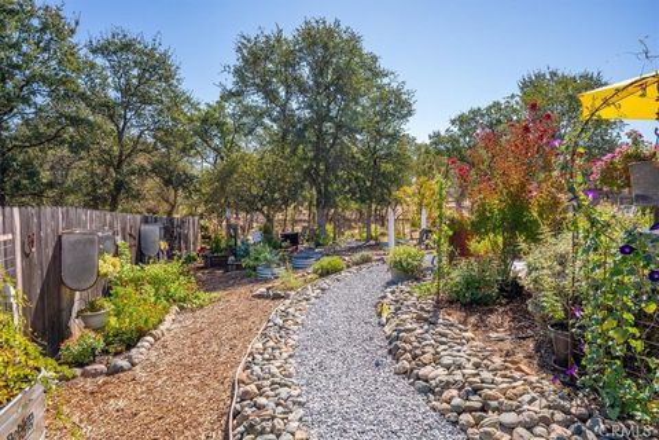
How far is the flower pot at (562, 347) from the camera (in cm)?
315.4
